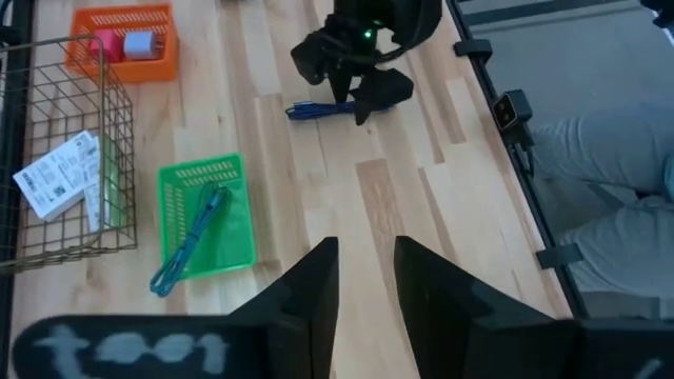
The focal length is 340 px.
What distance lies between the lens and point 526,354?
1.70 inches

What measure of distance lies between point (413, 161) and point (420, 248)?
1.431 feet

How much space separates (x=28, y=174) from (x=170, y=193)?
0.219 meters

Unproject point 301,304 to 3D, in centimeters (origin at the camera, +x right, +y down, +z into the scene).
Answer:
(-0.7, 2.1, 6.4)

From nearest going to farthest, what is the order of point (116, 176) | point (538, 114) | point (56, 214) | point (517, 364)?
point (517, 364) → point (116, 176) → point (56, 214) → point (538, 114)

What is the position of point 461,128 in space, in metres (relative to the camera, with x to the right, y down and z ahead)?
(0.192, -0.099, 0.533)

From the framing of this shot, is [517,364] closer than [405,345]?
Yes

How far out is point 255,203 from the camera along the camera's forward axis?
1.619ft

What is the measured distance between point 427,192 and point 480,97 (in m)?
0.191

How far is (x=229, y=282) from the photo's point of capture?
45.9 cm

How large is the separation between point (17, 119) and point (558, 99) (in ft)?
5.982

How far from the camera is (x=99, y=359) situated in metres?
0.036

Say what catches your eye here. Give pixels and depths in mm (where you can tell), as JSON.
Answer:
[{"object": "pink-red block", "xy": [105, 42]}, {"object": "pale blue-grey block", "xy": [138, 44], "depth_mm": 545}, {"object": "teal cord", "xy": [190, 237]}]

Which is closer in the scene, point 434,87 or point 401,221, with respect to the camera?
point 401,221

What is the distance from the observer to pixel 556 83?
1555 millimetres

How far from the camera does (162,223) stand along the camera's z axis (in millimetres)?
423

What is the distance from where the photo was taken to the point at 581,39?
64.62 inches

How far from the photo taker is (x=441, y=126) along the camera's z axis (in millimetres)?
534
